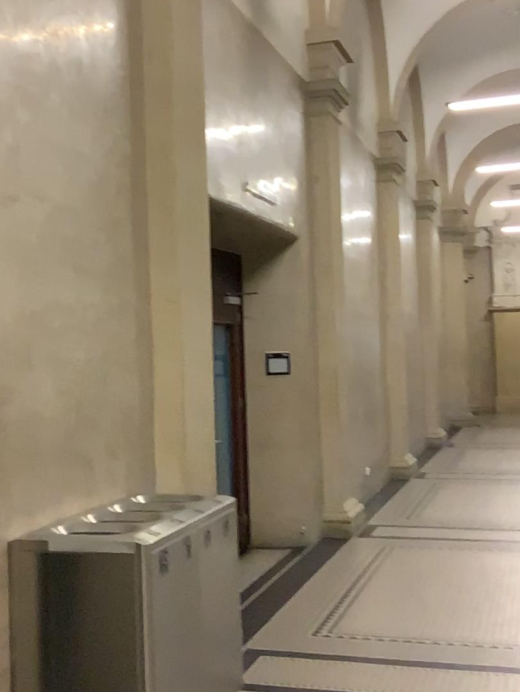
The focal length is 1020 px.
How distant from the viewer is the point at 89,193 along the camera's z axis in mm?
4818

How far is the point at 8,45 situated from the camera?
4.07 meters

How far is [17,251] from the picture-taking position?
13.4ft

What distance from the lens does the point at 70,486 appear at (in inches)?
179

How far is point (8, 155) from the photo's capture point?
13.3ft

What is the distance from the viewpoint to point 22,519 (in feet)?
13.6

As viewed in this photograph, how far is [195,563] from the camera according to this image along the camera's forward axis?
4.44 metres

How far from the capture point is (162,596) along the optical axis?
3.97 m
